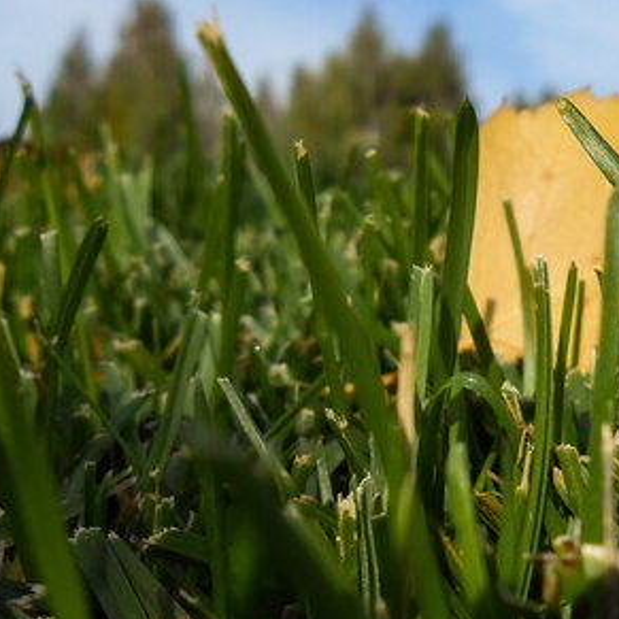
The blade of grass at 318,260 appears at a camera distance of 13.5 centimetres.
